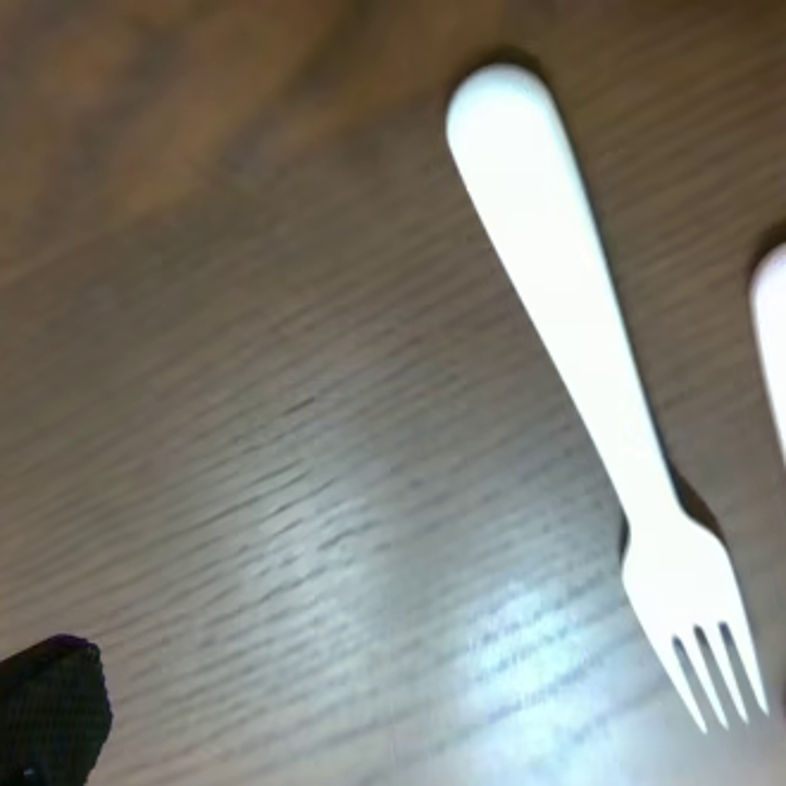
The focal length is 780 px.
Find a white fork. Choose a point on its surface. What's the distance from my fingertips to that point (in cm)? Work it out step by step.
Where the fingertips would meet: pixel (458, 709), depth ≈ 9.5 cm
White fork: pixel (506, 134), depth ≈ 15.6 cm
Forward = object depth - fingertip depth = 15.6 - 9.5 = 6.1 cm
Right of the fingertips ≈ 1.0 cm
Down from the fingertips ≈ -9.4 cm
Total distance = √(forward² + right² + down²) = √(6.1² + 1.0² + (-9.4)²) = 11.3 cm
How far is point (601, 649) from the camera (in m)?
0.203
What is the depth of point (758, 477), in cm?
18.4
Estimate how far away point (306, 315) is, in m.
0.175
